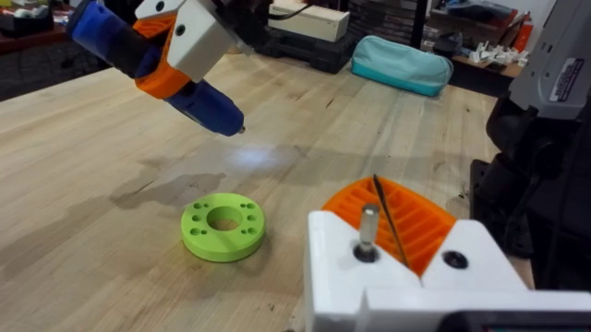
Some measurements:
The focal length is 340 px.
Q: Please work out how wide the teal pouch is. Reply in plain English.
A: About 9.9 cm across.
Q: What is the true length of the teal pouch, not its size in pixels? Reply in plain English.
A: Somewhere around 23.4 cm.
